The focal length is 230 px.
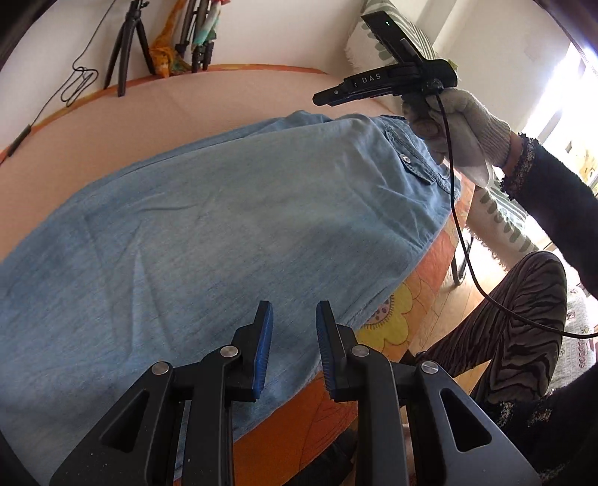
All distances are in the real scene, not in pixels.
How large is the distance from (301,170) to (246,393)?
20.9 centimetres

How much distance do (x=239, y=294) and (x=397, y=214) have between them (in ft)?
0.624

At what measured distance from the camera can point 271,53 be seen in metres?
0.463

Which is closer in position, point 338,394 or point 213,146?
point 338,394

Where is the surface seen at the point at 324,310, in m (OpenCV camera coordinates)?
(0.014, 0.029, 0.106)

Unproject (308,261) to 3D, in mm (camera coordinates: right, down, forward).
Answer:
(11, 10, 179)

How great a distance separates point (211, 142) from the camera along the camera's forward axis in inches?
8.16

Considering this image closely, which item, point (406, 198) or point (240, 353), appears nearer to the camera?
point (240, 353)

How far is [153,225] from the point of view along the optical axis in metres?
0.151

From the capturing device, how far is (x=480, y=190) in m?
0.500

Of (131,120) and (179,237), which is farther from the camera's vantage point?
(131,120)

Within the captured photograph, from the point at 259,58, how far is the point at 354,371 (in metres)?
0.684

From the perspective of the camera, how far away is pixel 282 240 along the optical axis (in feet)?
0.604

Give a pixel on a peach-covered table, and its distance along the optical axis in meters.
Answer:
[157, 111], 0.234 meters

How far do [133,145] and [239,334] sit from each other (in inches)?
9.61

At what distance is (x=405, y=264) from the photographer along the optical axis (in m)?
0.207

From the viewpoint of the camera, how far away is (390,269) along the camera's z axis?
0.198 m

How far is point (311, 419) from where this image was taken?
0.121 meters

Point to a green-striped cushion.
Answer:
(412,27)
